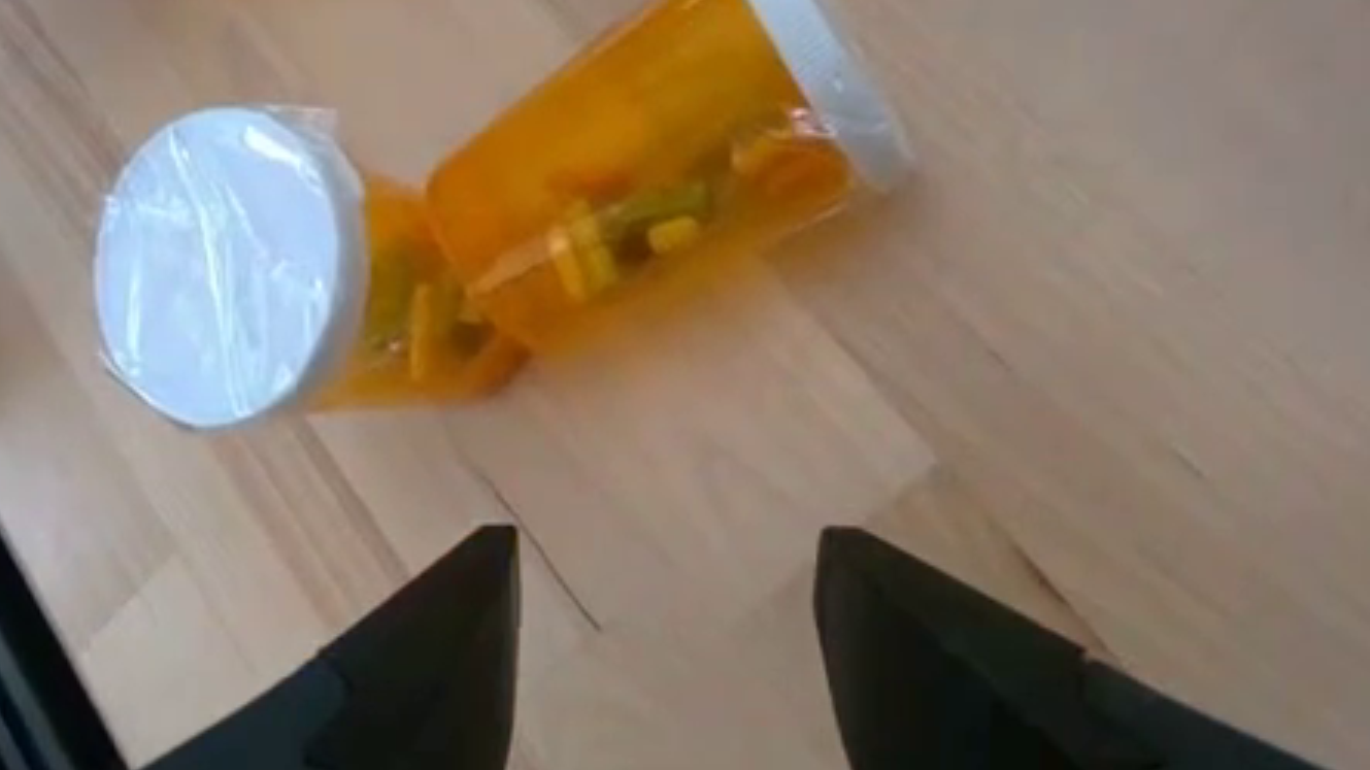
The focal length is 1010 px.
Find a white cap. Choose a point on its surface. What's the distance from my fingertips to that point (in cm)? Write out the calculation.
Where the fingertips would meet: at (692, 562), depth ≈ 10.9 cm
White cap: at (233, 233), depth ≈ 13.5 cm
Ahead = object depth - fingertip depth = 13.5 - 10.9 = 2.6 cm
Right of the fingertips ≈ -5.9 cm
Down from the fingertips ≈ -4.0 cm
Distance = sqrt(ahead^2 + right^2 + down^2) = sqrt(2.6^2 + (-5.9)^2 + (-4.0)^2) = 7.6 cm
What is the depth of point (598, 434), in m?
0.19
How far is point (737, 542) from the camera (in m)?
0.18
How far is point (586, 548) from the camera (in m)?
0.19
